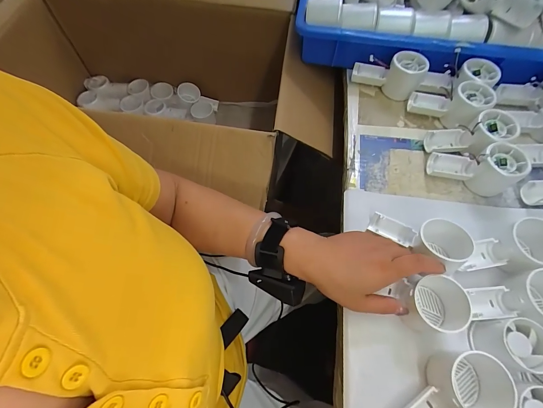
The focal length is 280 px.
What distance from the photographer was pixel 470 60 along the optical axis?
1.526 feet

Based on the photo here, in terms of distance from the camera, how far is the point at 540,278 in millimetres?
343

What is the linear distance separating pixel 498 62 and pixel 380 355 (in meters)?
0.49

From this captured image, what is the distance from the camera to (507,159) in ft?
1.28

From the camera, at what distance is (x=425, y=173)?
0.43m

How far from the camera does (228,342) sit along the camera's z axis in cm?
38.1

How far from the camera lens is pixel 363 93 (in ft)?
1.65

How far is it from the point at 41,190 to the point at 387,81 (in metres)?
0.51

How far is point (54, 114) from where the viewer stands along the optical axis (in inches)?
8.02

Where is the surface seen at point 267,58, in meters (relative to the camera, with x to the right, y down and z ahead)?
(-0.010, -0.382, 0.744)

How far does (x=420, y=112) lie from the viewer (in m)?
0.47

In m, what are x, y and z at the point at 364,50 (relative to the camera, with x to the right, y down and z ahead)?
(0.159, -0.260, 0.479)

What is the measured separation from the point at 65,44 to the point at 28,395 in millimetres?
816

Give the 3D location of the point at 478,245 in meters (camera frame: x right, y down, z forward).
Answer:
(0.271, 0.054, 0.369)

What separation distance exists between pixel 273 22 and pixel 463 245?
57.5cm

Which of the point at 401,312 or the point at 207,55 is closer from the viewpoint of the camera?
the point at 401,312

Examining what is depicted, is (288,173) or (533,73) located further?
(288,173)

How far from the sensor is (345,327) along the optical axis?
0.33 meters

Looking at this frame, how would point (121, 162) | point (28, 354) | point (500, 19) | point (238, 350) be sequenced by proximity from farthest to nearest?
point (500, 19) → point (238, 350) → point (121, 162) → point (28, 354)

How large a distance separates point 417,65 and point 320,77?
176 millimetres

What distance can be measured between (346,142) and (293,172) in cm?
36.1

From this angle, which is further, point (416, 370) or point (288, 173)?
point (288, 173)

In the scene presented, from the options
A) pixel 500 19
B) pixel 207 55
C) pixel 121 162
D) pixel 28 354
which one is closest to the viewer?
pixel 28 354
